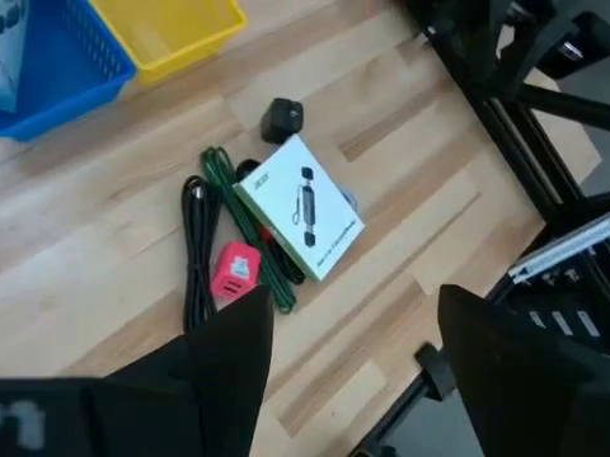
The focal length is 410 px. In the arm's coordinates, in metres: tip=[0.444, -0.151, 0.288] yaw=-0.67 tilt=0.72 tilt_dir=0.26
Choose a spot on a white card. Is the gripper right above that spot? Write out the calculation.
White card: at (301, 206)
Spot straight below the gripper: (184, 314)
Error right in the picture ≈ 0.093 m
Error up in the picture ≈ 0.100 m
Picture right, in the arm's axes = (cos(yaw), sin(yaw)) = (cos(-0.67), sin(-0.67)) = (0.784, -0.621)
Picture up, in the arm's axes = (-sin(yaw), cos(yaw)) = (0.621, 0.784)
Move = error right × picture right + error up × picture up = 0.093 × (0.784, -0.621) + 0.100 × (0.621, 0.784) = (0.135, 0.021) m
Goal = tip + move = (0.444, -0.151) + (0.135, 0.021) = (0.579, -0.130) m
Length of the move = √(0.135² + 0.021²) = 0.137 m
Lined up (within 0.02 m)? 0.137 ≥ 0.02, so no
